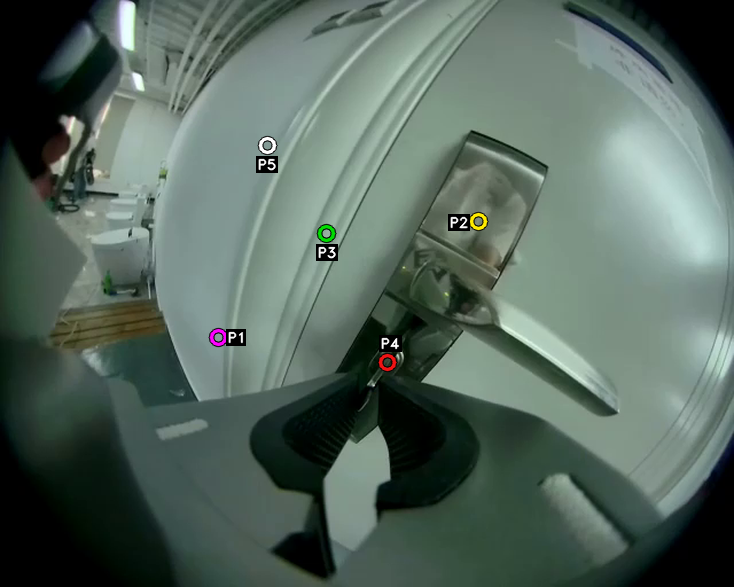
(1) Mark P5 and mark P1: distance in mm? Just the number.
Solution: 353
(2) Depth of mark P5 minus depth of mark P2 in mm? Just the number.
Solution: 88
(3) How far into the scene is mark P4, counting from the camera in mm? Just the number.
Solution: 136
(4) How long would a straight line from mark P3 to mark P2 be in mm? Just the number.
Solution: 127
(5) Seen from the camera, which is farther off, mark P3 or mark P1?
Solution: mark P1
